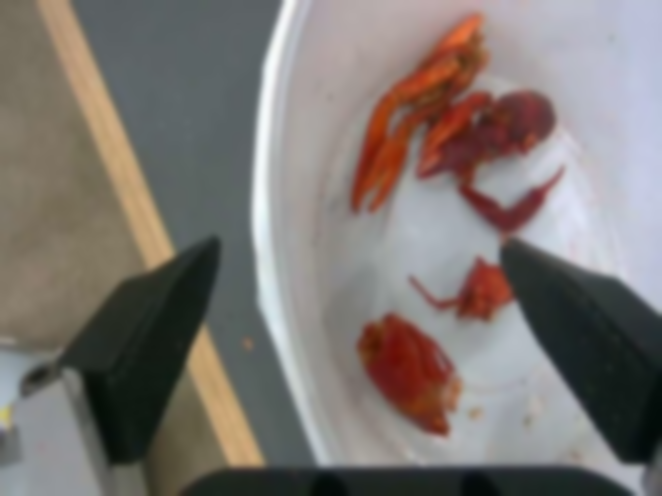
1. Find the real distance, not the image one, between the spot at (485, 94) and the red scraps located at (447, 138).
Approximately 30 mm.
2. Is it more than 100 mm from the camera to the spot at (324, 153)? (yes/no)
yes
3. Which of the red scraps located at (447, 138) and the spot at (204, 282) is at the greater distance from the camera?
It's the red scraps located at (447, 138).
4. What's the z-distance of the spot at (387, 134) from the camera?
Somewhere near 193 mm.
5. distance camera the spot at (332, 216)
About 191 mm.
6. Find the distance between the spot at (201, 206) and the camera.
About 182 mm.
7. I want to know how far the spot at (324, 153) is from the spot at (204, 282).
About 100 mm, straight-line.
